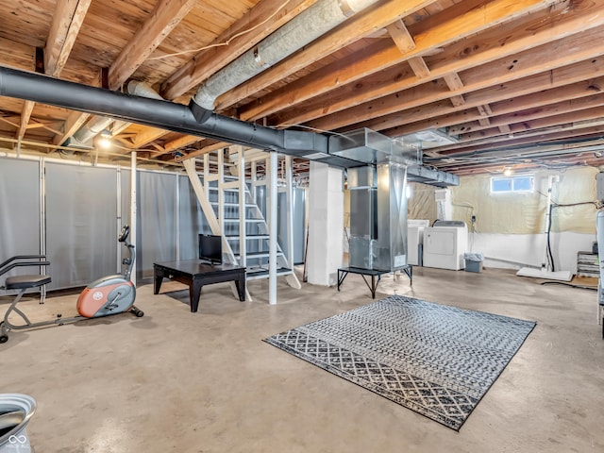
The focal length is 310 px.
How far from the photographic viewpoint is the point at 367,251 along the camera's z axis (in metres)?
5.05

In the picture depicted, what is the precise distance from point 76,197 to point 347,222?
24.7 feet

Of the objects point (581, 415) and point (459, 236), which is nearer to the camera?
point (581, 415)

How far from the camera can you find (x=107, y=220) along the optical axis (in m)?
5.27

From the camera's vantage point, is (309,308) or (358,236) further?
(358,236)

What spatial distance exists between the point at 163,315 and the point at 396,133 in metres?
3.94

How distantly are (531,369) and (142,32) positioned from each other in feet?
12.7

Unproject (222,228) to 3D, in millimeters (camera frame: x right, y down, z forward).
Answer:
(-1221, 36, 4684)

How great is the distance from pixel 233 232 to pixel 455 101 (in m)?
4.42

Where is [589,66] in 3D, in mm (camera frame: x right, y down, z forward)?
(2333, -1299, 2484)

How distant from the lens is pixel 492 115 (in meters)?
3.45

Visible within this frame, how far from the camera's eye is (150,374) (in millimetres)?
2352

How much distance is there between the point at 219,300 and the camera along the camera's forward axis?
4.39 meters

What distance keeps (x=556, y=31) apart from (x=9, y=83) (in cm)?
363

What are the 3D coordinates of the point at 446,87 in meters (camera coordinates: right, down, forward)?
(1.35, -1.29, 2.85)

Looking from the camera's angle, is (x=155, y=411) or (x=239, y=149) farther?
(x=239, y=149)

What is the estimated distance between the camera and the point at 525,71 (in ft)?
7.97

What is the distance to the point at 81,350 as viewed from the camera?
2752 mm

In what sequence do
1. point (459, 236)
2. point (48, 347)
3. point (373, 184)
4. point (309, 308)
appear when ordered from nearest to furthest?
point (48, 347) → point (309, 308) → point (373, 184) → point (459, 236)

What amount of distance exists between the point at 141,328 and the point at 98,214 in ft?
9.41

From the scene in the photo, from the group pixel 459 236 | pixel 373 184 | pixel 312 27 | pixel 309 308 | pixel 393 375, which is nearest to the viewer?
pixel 312 27

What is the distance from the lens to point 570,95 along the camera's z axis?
2.92 metres

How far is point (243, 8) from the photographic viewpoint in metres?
1.92
